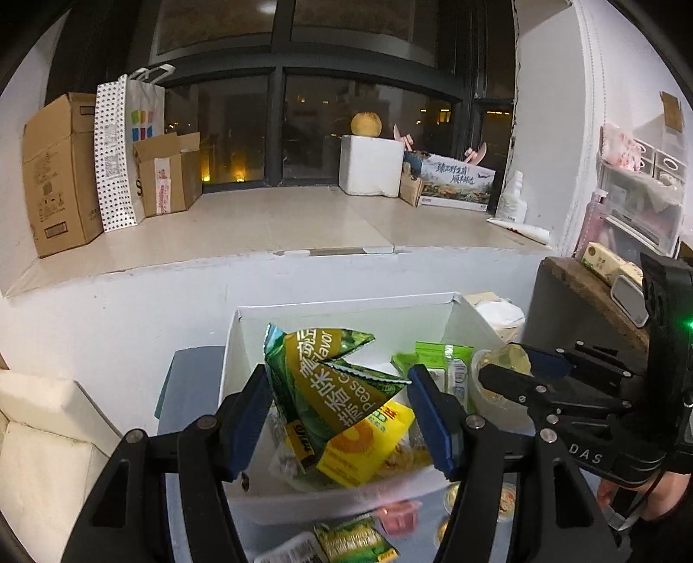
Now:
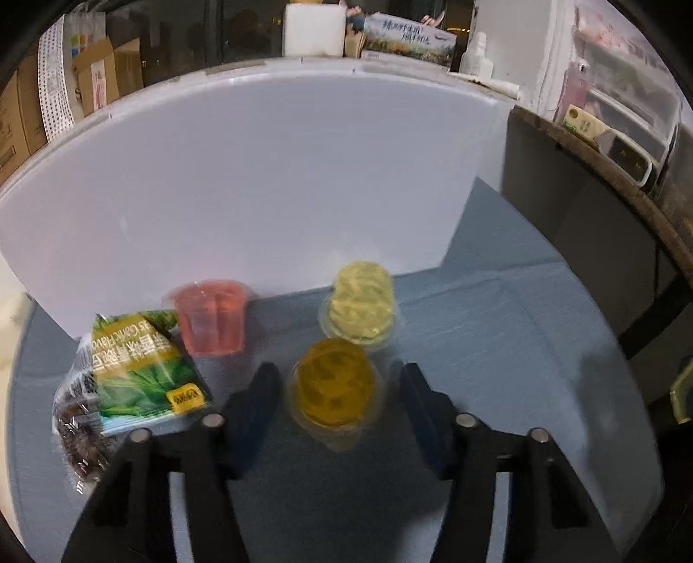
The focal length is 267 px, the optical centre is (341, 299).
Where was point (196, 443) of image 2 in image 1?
on the gripper
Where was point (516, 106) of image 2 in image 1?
[546, 258]
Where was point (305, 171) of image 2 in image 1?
hidden
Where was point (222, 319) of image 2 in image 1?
[407, 518]
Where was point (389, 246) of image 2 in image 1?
hidden
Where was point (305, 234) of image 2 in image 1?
hidden
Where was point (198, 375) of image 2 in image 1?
[388, 542]
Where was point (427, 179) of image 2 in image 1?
hidden
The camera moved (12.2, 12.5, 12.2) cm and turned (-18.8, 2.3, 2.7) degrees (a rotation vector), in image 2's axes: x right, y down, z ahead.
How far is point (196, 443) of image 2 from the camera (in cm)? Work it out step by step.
Same point in image 1: it moves with the camera, so can't triangulate
Depth by eye ≈ 6.2 cm
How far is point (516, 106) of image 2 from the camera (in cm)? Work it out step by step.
Same point in image 1: (546, 258)
Lens distortion: too large to triangulate
Depth by eye ≈ 38.0 cm
